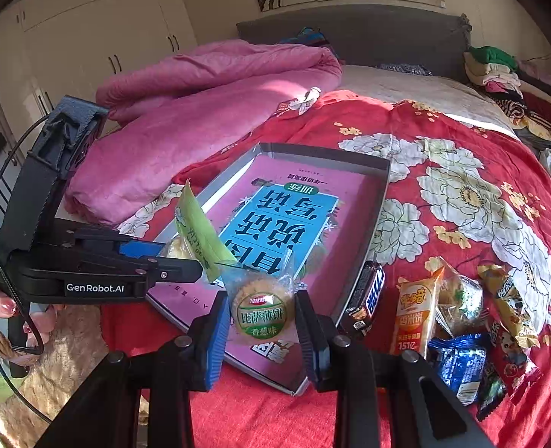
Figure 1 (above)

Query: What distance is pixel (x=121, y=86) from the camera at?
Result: Depth: 56.4 cm.
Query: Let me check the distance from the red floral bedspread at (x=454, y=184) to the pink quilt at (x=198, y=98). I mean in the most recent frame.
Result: Close to 64.5 cm.
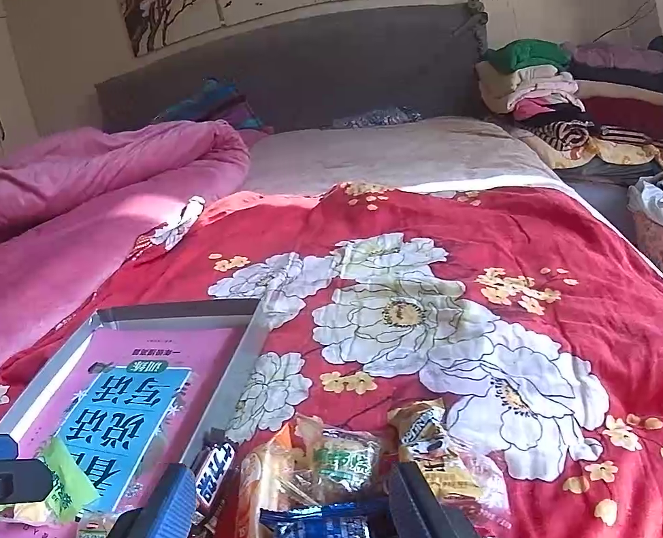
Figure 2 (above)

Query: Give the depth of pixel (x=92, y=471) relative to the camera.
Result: Roughly 26.5 cm.
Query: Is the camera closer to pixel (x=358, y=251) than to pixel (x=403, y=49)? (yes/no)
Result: Yes.
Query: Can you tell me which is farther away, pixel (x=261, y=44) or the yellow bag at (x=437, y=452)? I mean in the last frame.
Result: pixel (x=261, y=44)
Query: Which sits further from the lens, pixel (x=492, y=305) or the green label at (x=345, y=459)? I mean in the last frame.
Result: I think pixel (x=492, y=305).
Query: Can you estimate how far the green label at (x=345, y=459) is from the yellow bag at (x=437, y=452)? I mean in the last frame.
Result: My estimate is 5.4 cm.
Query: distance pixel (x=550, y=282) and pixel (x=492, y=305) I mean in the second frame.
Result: Approximately 9.7 cm.
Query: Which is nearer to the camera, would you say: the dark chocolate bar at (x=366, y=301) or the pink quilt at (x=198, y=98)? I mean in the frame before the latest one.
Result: Looks like the dark chocolate bar.
